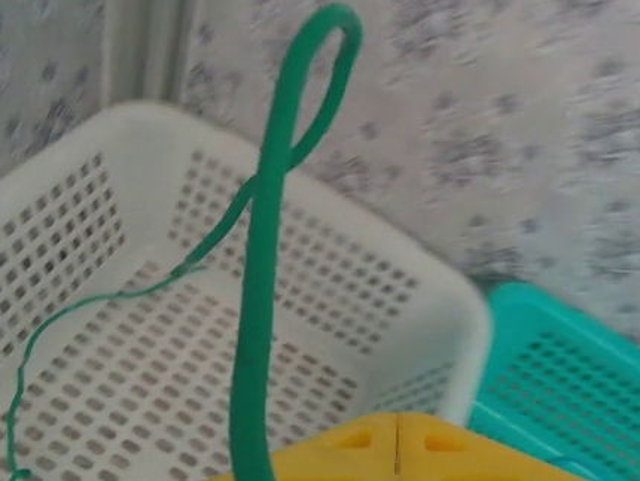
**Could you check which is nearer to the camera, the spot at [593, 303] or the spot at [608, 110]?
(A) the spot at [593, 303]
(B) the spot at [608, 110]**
B

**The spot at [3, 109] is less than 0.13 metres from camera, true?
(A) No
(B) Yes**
A

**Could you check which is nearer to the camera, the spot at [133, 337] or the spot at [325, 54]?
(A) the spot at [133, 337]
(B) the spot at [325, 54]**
B

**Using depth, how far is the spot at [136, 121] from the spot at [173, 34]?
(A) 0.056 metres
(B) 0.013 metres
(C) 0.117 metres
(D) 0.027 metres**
A

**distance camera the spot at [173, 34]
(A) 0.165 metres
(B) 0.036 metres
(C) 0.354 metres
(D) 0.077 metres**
C

